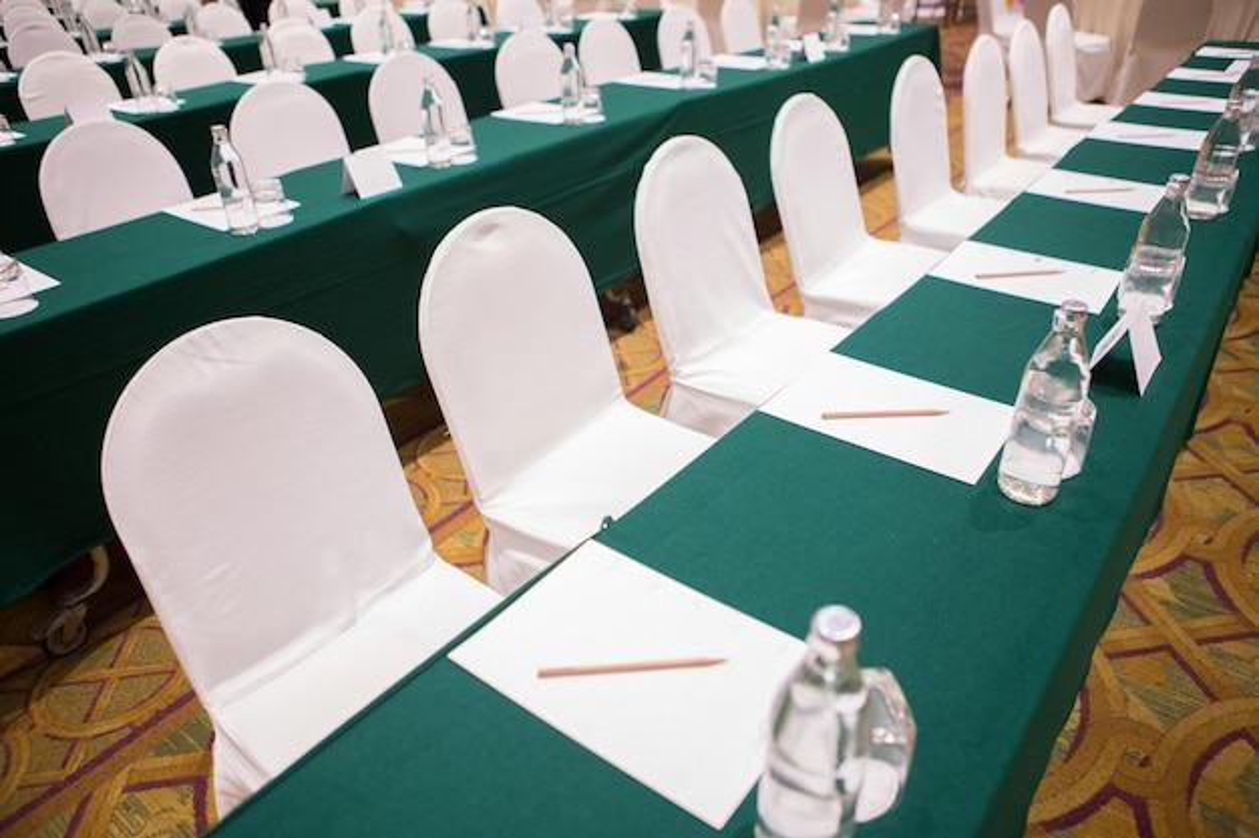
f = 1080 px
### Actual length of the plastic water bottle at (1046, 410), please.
Roughly 0.2 meters.

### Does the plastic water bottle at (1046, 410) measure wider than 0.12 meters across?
No.

